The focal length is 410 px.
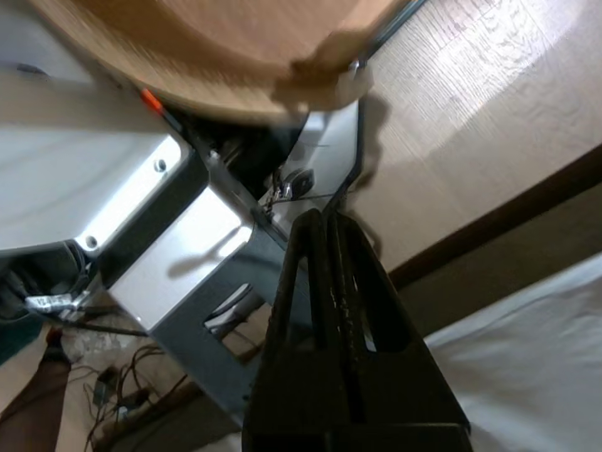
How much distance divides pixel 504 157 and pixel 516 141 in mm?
31

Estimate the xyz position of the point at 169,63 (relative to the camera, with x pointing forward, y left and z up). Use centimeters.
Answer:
(22.2, 7.4, 9.2)

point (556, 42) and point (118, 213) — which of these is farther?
point (556, 42)

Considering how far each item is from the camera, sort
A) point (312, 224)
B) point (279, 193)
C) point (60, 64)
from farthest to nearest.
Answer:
point (279, 193)
point (60, 64)
point (312, 224)

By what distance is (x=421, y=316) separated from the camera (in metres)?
0.603

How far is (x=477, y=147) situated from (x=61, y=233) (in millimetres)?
646

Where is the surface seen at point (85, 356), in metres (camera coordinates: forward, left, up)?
(1.016, 0.561, -0.339)

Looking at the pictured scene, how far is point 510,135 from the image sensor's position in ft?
2.238

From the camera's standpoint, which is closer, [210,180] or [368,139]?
[210,180]

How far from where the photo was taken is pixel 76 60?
29.5 cm

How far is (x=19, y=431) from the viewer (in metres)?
0.745

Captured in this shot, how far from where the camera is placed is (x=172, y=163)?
0.319m

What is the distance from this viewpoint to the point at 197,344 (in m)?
0.355

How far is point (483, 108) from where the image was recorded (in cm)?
68.2

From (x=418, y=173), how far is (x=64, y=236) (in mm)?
597

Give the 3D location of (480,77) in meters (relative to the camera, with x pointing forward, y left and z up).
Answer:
(0.671, -0.294, 0.244)

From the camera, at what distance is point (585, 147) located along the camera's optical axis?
65.2cm

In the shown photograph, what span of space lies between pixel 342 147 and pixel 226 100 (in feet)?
1.153

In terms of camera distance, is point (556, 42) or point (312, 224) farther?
point (556, 42)

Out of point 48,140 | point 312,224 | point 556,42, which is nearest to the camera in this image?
point 312,224

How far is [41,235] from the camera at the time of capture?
290mm

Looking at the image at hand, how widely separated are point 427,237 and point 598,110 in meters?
0.324
